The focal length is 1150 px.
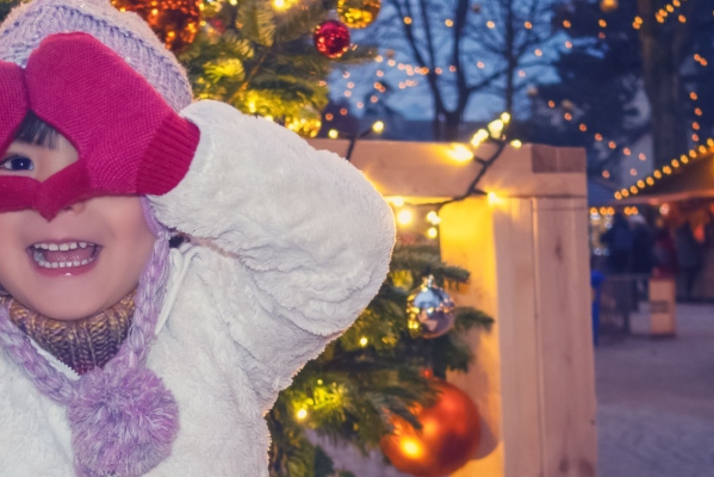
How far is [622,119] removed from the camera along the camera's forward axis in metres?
35.8

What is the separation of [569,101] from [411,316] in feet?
107

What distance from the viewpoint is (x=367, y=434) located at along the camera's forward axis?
3128 millimetres

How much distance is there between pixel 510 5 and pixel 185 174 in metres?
28.4

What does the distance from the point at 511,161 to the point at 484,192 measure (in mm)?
126

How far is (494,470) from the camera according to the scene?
349 centimetres

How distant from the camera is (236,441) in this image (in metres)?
1.90

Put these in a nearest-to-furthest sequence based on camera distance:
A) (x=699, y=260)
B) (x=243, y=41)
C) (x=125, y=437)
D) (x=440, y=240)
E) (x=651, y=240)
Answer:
1. (x=125, y=437)
2. (x=243, y=41)
3. (x=440, y=240)
4. (x=651, y=240)
5. (x=699, y=260)

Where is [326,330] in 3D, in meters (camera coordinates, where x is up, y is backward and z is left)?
(-0.15, -1.92, 0.05)

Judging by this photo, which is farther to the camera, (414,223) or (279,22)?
(414,223)

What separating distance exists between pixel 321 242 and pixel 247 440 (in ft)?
1.24

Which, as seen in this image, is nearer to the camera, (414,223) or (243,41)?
(243,41)

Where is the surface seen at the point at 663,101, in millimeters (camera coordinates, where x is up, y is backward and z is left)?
(2716, -23978, -6165)

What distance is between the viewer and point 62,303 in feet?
5.92

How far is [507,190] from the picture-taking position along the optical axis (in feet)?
11.4

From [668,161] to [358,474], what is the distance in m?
18.1

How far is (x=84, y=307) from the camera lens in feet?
5.95

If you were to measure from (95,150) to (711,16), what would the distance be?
91.2ft

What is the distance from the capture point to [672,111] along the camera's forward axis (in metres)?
24.2

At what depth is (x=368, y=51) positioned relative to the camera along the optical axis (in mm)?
3259

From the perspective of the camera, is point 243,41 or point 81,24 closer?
point 81,24

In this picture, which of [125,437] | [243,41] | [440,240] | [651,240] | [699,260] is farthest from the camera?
[699,260]

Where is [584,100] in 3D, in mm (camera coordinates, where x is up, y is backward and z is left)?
(3995, -34780, -6663)
